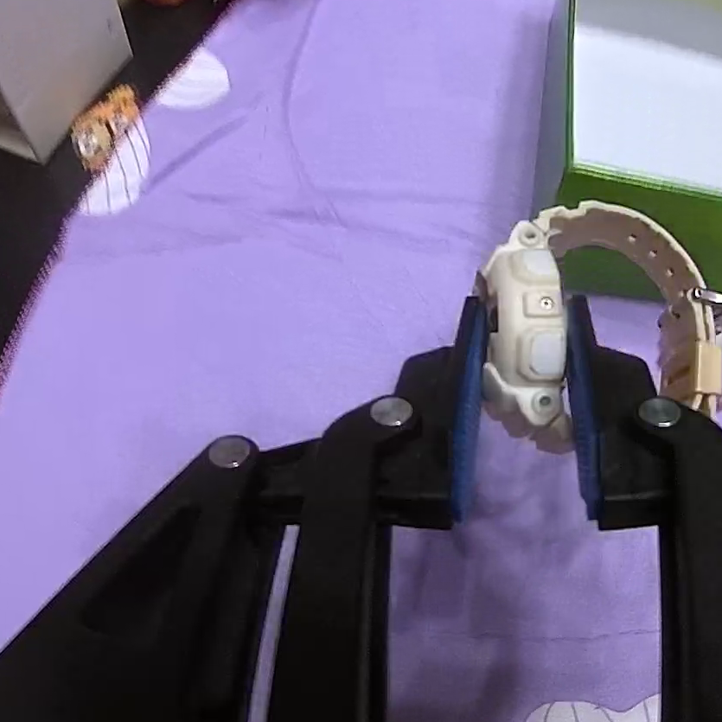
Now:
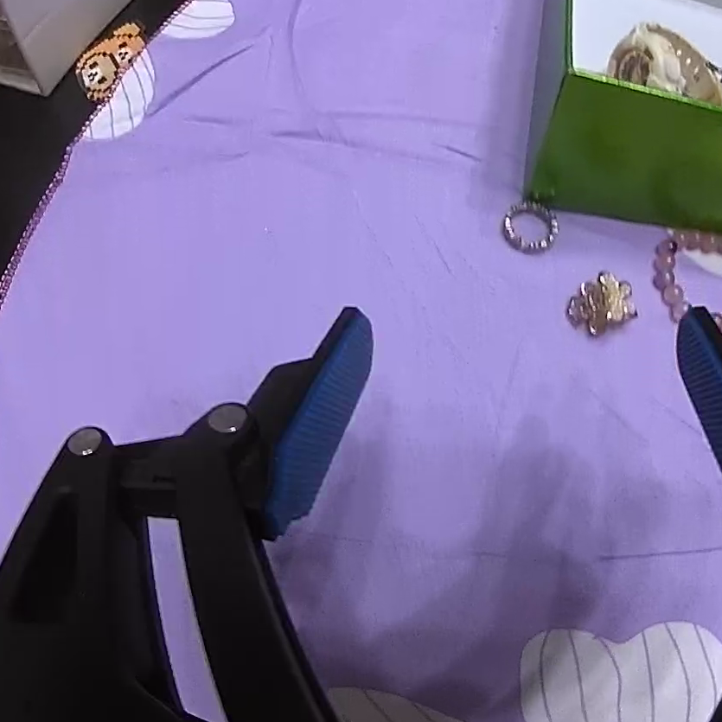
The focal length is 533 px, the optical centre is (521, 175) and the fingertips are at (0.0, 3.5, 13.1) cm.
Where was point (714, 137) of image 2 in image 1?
out of view
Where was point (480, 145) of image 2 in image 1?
[479, 224]
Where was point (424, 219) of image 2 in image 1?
[423, 303]
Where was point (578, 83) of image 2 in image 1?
[580, 179]
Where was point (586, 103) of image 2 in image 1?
[590, 193]
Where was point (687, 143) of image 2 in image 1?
[695, 223]
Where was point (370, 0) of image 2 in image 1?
[366, 65]
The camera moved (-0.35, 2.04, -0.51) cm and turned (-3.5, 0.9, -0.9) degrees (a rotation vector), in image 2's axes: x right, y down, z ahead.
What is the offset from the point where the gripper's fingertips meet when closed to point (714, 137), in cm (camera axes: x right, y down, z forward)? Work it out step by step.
Match in image 1: out of view, so can't triangulate
Depth ≈ 18.2 cm
Right of the camera ≈ 6.9 cm
Down from the camera ≈ -1.3 cm
Offset = (right, down, depth) - fingertips = (6.9, -1.3, 18.2) - (0.0, 3.5, 13.1) = (6.9, -4.8, 5.1) cm
If I closed now, would that point be between the fingertips? no
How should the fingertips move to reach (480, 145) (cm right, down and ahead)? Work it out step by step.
Match in image 1: (479, 224)
Lens distortion: small
With the camera's turn undone = (479, 224) rotated by (3.5, -0.9, 0.9) degrees = (470, 191)
Shift in y = 191 - 145 = 46 px
Pixels from centre = 191 - 175 = 16 px
Depth = (focal length * move down - pixels from centre * move ahead) / shift = (533 * 2.04 - 16 * (-0.51)) / 46 = (1087.32 - (-8.16)) / 46 = 1095.48 / 46 = 23.8 cm
Right of the camera = (x - centre x) * depth / focal length = (480 - 521) * 23.8 / 533 = -1.8 cm
Down from the camera = (y - centre y) * depth / focal length = (145 - 175) * 23.8 / 533 = -1.3 cm
Offset = (right, down, depth) - fingertips = (-1.8, -1.3, 23.8) - (0.0, 3.5, 13.1) = (-1.8, -4.8, 10.7) cm
If I closed now, would that point be between the fingertips? no
